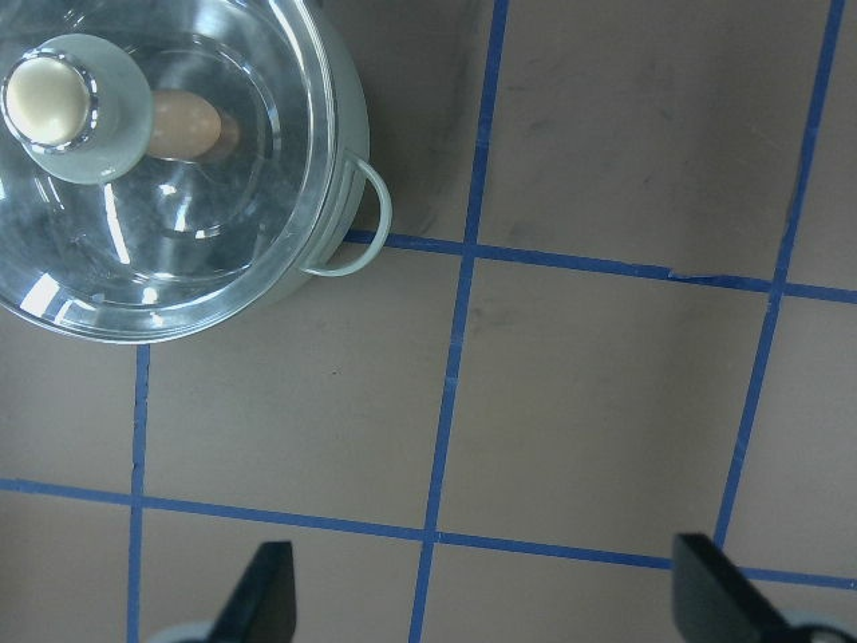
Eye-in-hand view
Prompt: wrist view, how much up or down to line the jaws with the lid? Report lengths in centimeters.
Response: up 14.4

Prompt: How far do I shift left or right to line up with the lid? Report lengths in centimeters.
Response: left 16.9

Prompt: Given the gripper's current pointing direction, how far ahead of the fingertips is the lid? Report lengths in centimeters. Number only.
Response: 22.1

